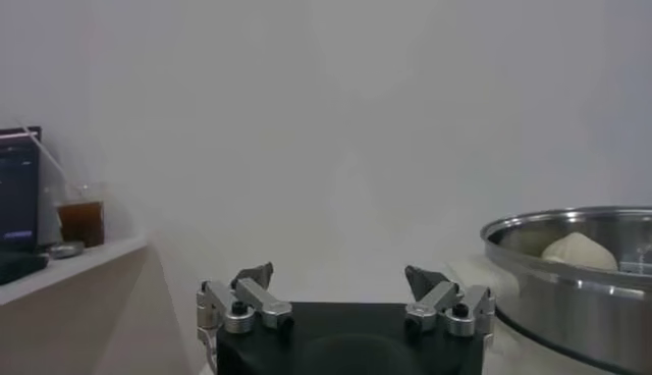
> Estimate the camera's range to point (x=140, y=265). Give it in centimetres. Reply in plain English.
Seen from the camera, point (x=140, y=265) lies at a depth of 73.5 centimetres.
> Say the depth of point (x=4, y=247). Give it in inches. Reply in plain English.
From the lens, point (x=4, y=247) is about 26.1 inches away.
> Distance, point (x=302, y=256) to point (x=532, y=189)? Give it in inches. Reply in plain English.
The real-world distance between point (x=302, y=256) and point (x=532, y=189) is approximately 18.8 inches.
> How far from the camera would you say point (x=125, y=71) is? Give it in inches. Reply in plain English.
The z-distance from the camera to point (x=125, y=71) is 27.2 inches.
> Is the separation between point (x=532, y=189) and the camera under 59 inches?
yes
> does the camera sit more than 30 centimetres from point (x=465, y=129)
yes
